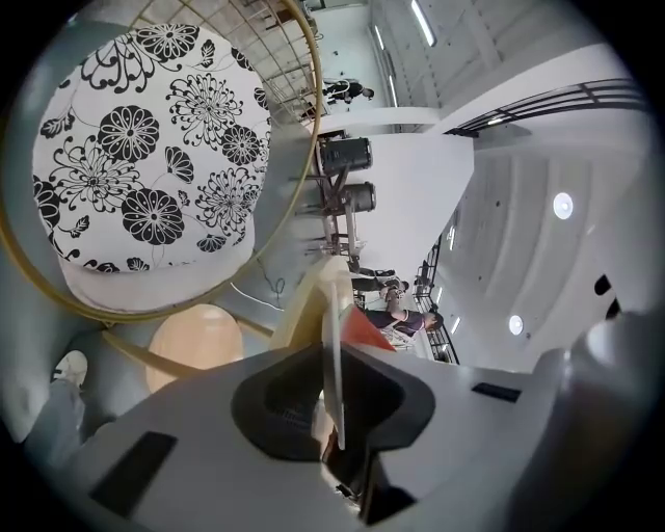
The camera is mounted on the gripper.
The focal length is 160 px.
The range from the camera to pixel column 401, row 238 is 3.6 m.
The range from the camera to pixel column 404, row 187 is 3.0 m.
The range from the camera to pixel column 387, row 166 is 2.9 m.
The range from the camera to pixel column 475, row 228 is 4.2 m.
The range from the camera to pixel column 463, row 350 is 3.9 m.
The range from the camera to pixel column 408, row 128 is 2.7 m.
